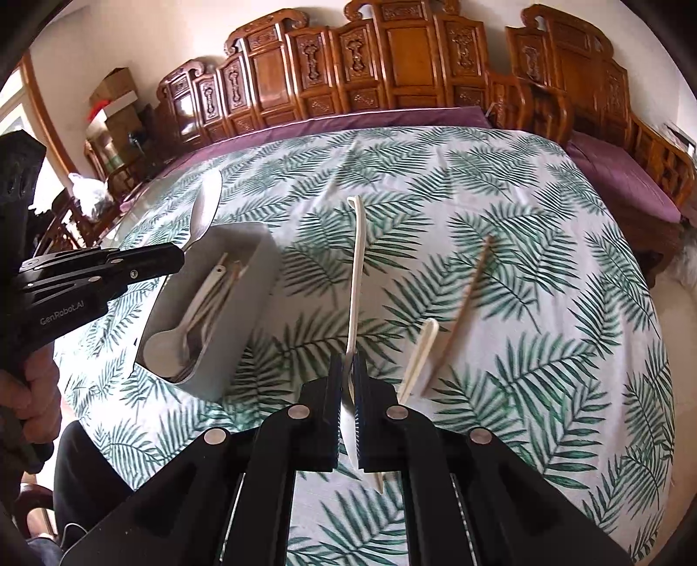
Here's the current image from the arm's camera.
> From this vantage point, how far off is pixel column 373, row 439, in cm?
approximately 7.2 centimeters
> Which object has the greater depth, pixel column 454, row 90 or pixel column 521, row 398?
pixel column 454, row 90
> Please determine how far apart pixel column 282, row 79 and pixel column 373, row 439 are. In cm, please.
approximately 152.1 centimeters
